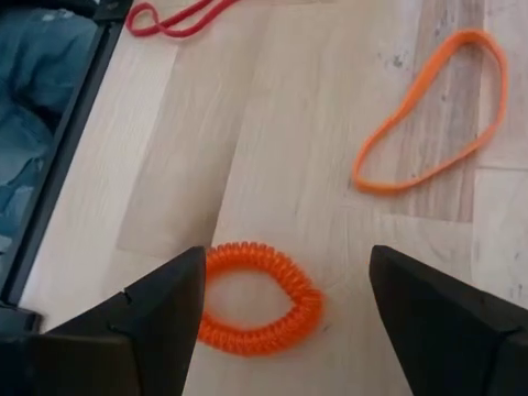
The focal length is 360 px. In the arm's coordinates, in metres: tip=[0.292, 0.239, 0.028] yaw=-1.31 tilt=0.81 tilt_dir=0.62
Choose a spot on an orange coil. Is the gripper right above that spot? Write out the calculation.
Orange coil: at (261, 297)
Going straight down, the gripper lands at: (305, 273)
Offset right in the picture ≈ -0.018 m
Offset up in the picture ≈ -0.008 m
Picture right, in the arm's axes = (cos(yaw), sin(yaw)) = (cos(-1.31), sin(-1.31)) = (0.258, -0.966)
Picture up, in the arm's axes = (-sin(yaw), cos(yaw)) = (0.966, 0.258)
Move = offset right × picture right + offset up × picture up = -0.018 × (0.258, -0.966) + (-0.008) × (0.966, 0.258) = (-0.012, 0.015) m
Target = tip + move = (0.292, 0.239) + (-0.012, 0.015) = (0.280, 0.254) m
Length of the move = √((-0.012)² + 0.015²) = 0.019 m
Lined up (within 0.02 m)? 0.019 < 0.02, so yes
